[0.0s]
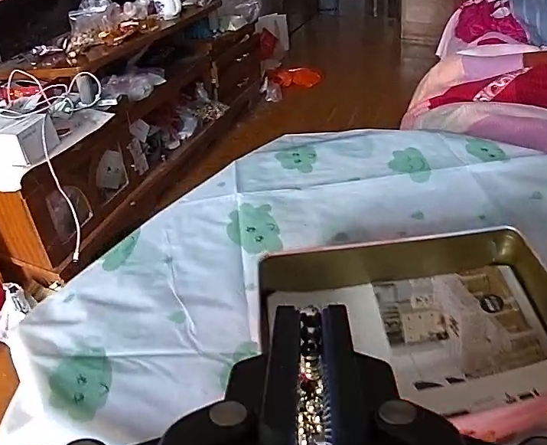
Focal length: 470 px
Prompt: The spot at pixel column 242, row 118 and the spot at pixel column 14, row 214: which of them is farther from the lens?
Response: The spot at pixel column 242, row 118.

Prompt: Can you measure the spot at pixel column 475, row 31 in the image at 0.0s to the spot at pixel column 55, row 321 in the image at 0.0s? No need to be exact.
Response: About 1.3 m.

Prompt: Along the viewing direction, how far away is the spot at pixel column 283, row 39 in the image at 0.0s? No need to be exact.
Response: About 2.8 m.

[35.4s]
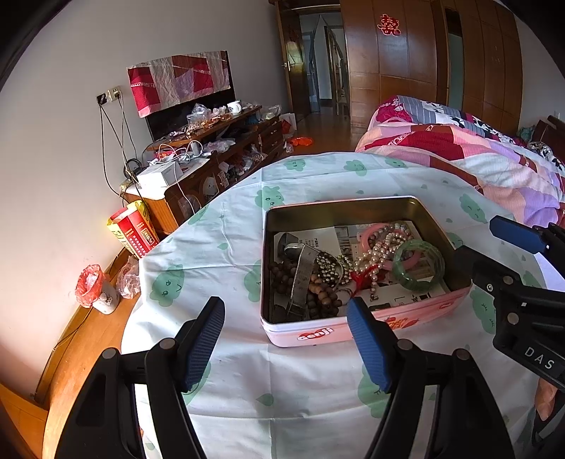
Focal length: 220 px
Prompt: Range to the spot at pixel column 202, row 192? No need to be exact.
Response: About 1.2 m.

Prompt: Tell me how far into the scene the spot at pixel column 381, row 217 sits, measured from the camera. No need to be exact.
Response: About 0.3 m.

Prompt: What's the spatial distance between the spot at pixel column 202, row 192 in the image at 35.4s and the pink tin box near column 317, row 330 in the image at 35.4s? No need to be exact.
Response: About 1.2 m.

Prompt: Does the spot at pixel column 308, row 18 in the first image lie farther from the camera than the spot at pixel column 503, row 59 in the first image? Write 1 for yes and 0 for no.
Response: 1

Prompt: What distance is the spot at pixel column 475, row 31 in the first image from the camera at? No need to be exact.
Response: About 1.2 m.

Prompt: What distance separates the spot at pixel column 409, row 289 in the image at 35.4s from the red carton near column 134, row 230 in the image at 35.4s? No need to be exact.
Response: About 1.3 m.

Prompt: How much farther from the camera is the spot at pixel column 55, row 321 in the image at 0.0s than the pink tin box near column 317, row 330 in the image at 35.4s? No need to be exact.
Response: 0.2 m.

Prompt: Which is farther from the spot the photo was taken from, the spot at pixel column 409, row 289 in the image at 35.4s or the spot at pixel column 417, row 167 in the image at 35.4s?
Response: The spot at pixel column 417, row 167 in the image at 35.4s.

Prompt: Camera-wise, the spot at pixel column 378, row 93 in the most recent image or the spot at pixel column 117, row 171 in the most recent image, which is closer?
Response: The spot at pixel column 117, row 171 in the most recent image.

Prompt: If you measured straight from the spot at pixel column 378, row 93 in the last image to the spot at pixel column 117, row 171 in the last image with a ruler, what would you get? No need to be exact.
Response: About 3.0 m.

